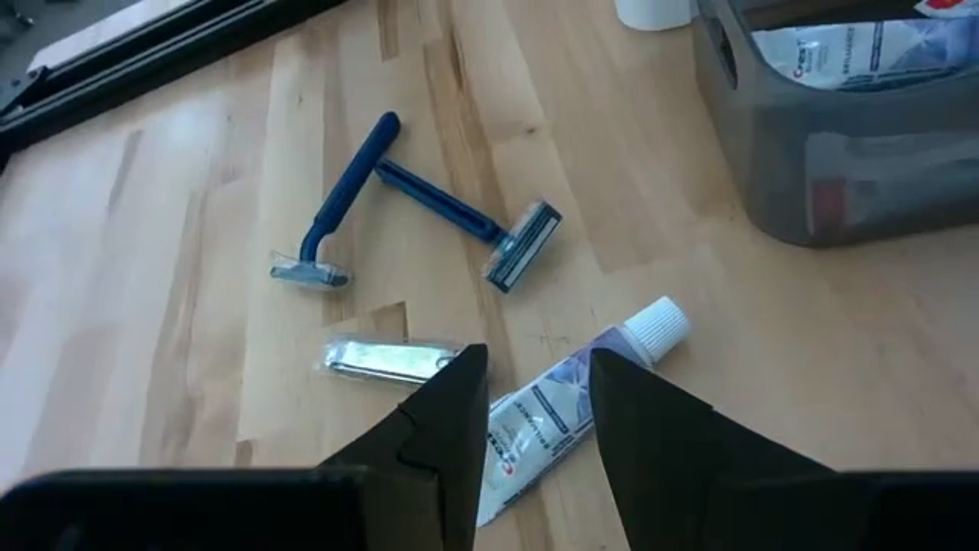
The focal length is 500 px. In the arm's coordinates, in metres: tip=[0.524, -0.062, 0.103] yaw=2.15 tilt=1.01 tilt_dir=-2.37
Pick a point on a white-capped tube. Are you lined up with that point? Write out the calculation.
White-capped tube: at (559, 412)
Spot straight below the gripper: (591, 463)
Offset right in the picture: about -0.008 m
Offset up in the picture: about 0.014 m
Picture right, in the arm's axes = (cos(yaw), sin(yaw)) = (cos(2.15), sin(2.15)) = (-0.547, 0.837)
Picture up, in the arm's axes = (-sin(yaw), cos(yaw)) = (-0.837, -0.547)
Move = offset right * picture right + offset up * picture up = -0.008 * (-0.547, 0.837) + 0.014 * (-0.837, -0.547) = (-0.007, -0.014) m
Target = tip + move = (0.524, -0.062) + (-0.007, -0.014) = (0.517, -0.076) m
Length of the move = sqrt((-0.007)^2 + (-0.014)^2) = 0.016 m
Lined up (within 0.02 m)? 0.016 < 0.02, so yes
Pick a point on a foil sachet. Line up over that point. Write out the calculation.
Foil sachet: at (389, 360)
Spot straight below the gripper: (591, 463)
Offset right in the picture: about -0.076 m
Offset up in the picture: about 0.044 m
Picture right, in the arm's axes = (cos(yaw), sin(yaw)) = (cos(2.15), sin(2.15)) = (-0.547, 0.837)
Picture up, in the arm's axes = (-sin(yaw), cos(yaw)) = (-0.837, -0.547)
Move = offset right * picture right + offset up * picture up = -0.076 * (-0.547, 0.837) + 0.044 * (-0.837, -0.547) = (0.005, -0.088) m
Target = tip + move = (0.524, -0.062) + (0.005, -0.088) = (0.529, -0.150) m
Length of the move = sqrt(0.005^2 + (-0.088)^2) = 0.088 m
Lined up already (within 0.02 m)? 0.088 >= 0.02, so no
